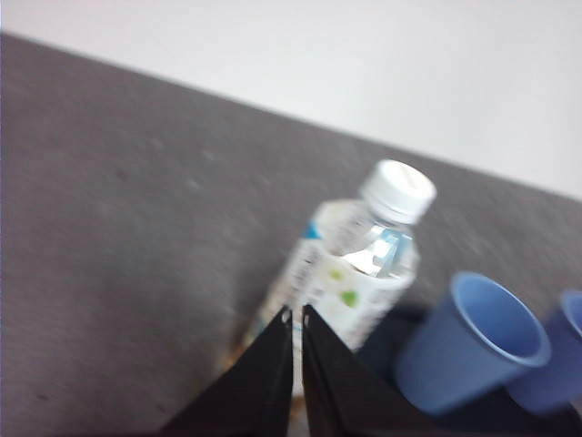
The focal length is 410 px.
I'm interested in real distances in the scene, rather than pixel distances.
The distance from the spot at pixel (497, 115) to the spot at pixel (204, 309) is 695 mm.
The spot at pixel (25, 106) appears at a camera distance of 474 mm.
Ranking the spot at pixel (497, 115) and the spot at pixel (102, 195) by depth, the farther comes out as the spot at pixel (497, 115).
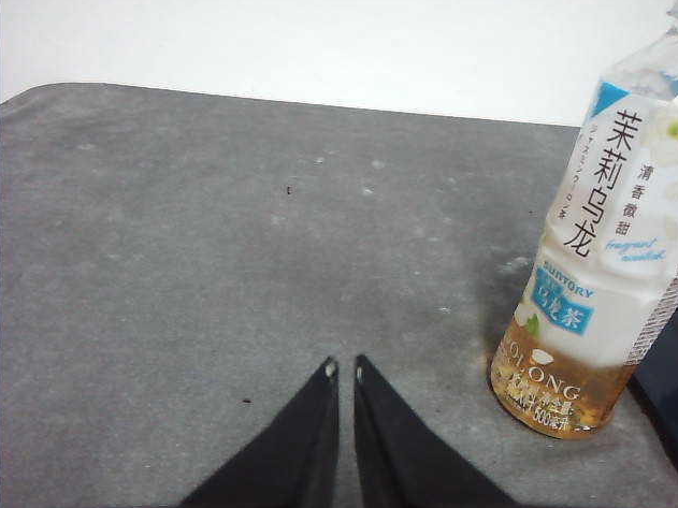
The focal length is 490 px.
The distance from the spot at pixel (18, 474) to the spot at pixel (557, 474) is 245 mm.
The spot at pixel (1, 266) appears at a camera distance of 332 mm.
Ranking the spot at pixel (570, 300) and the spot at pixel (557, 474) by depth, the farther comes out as the spot at pixel (557, 474).
